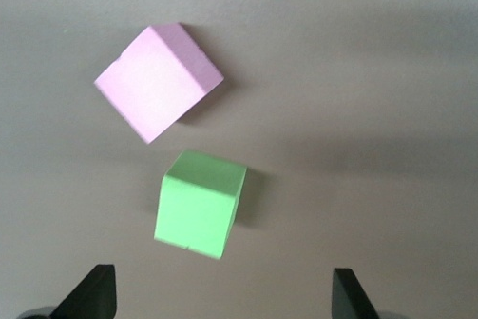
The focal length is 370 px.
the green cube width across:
6.2 centimetres
